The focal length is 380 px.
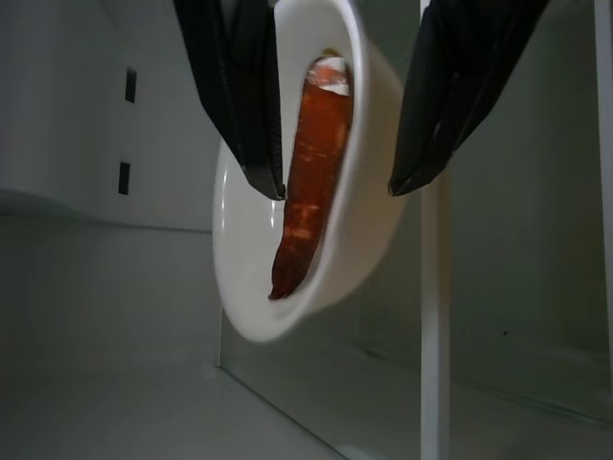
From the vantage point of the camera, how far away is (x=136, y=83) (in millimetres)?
377

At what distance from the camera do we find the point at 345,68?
17.0 cm

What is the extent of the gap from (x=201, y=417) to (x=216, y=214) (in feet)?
0.472

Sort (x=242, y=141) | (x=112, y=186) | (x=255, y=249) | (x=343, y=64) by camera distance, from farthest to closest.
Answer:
(x=112, y=186)
(x=255, y=249)
(x=343, y=64)
(x=242, y=141)

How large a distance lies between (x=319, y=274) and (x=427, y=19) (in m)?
0.087

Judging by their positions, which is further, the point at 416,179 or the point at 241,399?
the point at 241,399

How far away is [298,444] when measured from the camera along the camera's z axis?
0.225 meters

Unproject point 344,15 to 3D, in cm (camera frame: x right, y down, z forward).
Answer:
(1.4, -8.0, 13.5)

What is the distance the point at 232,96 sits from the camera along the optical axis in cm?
6.7

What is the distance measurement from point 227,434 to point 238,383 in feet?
0.334

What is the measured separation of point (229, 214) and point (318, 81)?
10.9cm

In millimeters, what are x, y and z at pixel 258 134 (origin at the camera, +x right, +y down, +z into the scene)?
(-9, -21, 76)

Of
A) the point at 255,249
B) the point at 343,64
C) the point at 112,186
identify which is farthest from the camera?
the point at 112,186

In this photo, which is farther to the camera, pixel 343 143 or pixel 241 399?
pixel 241 399

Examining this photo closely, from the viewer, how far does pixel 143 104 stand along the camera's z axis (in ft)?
1.251

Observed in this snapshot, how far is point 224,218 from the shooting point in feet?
0.823

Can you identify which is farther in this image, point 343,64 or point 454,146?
point 343,64

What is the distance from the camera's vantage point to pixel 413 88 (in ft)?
0.257

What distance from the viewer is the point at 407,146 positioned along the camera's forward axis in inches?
3.43

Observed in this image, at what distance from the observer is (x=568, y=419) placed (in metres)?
0.274

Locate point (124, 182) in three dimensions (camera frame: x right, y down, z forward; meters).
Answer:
(-0.176, -0.053, 0.369)

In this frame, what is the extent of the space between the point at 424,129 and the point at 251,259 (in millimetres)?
172
